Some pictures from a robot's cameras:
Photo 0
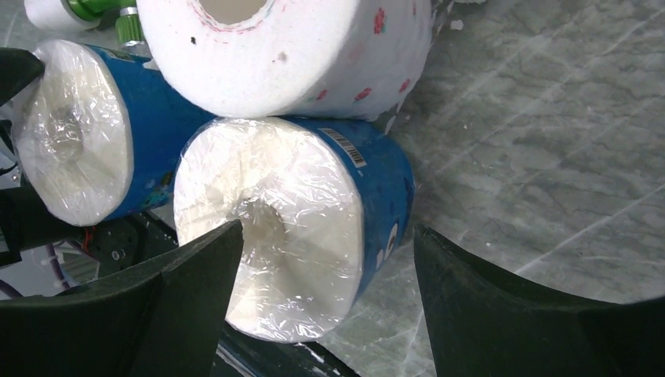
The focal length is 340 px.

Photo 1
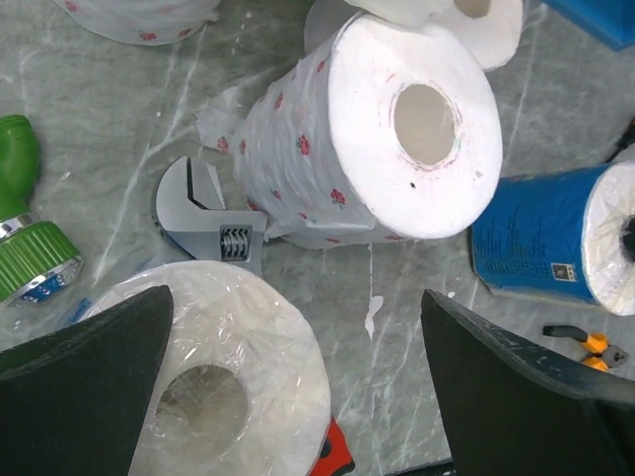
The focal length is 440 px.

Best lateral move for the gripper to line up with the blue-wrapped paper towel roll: right.
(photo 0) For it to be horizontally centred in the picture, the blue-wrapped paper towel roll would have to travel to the right.
